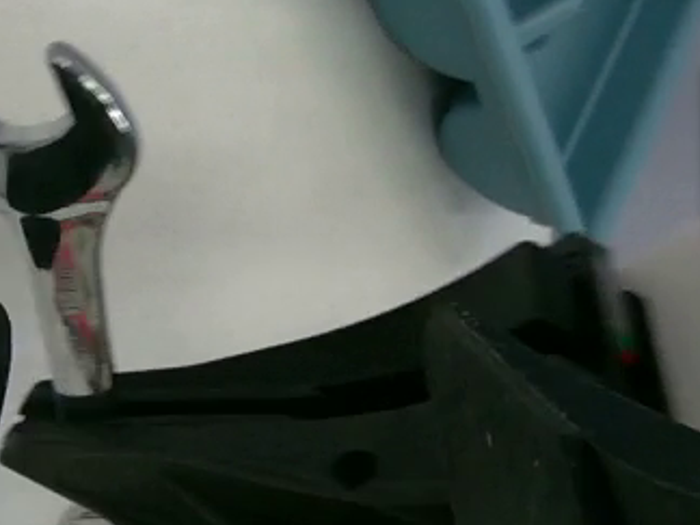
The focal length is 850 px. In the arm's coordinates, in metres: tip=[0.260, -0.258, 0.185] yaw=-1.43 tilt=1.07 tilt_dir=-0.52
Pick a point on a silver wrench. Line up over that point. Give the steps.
Silver wrench: pixel (52, 206)
Going straight down, the gripper lands at: (96, 296)
Offset right in the picture: about -0.014 m
Offset up in the picture: about 0.020 m
Picture right, in the arm's axes = (cos(yaw), sin(yaw)) = (cos(-1.43), sin(-1.43)) = (0.140, -0.990)
Picture up, in the arm's axes = (-sin(yaw), cos(yaw)) = (0.990, 0.140)
Move = offset right * picture right + offset up * picture up = -0.014 * (0.140, -0.990) + 0.020 * (0.990, 0.140) = (0.018, 0.017) m
Target = tip + move = (0.260, -0.258) + (0.018, 0.017) = (0.278, -0.241) m
Distance to move = sqrt(0.018^2 + 0.017^2) = 0.025 m
Already lined up (within 0.02 m)? 0.025 >= 0.02, so no
